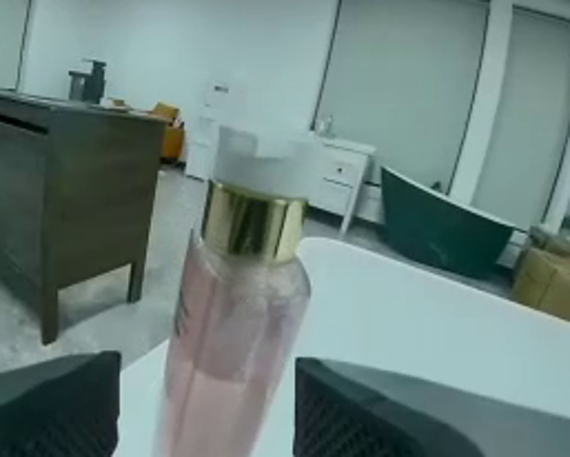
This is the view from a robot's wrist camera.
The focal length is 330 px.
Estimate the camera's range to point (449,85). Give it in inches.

approx. 119.4 in

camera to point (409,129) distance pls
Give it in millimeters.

approx. 3257 mm

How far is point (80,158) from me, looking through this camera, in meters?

approx. 0.798 m

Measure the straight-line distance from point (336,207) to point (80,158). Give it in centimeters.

approx. 252.1 cm

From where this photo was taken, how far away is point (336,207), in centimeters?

approx. 310.0 cm

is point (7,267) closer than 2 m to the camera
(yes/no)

yes

